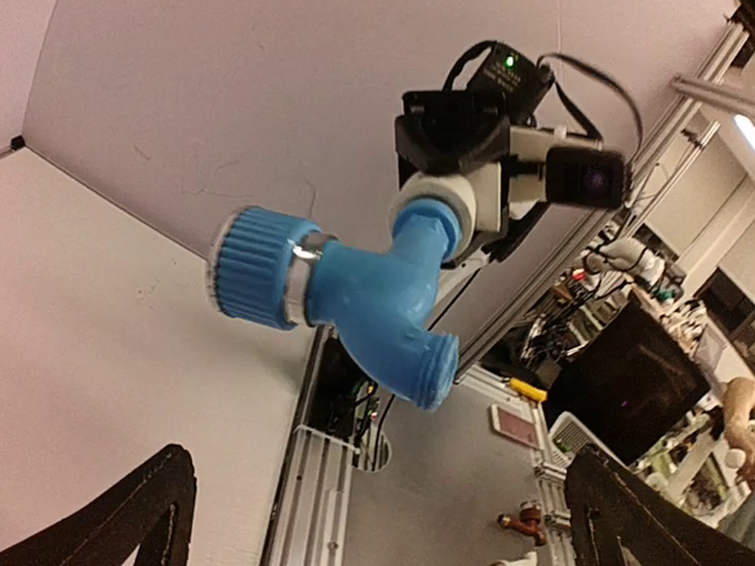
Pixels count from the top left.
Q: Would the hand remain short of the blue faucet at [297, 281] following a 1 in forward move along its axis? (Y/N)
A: Y
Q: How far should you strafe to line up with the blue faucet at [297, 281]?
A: 28 mm to the left
